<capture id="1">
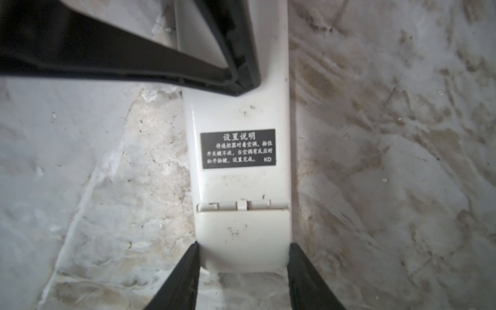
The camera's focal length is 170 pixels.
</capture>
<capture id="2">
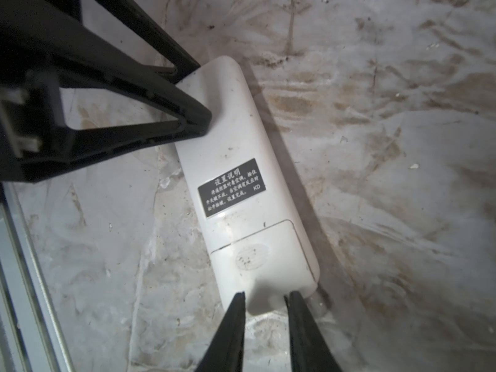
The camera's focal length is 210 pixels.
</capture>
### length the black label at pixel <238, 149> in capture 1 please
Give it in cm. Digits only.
4

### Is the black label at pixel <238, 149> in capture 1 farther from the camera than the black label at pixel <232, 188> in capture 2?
no

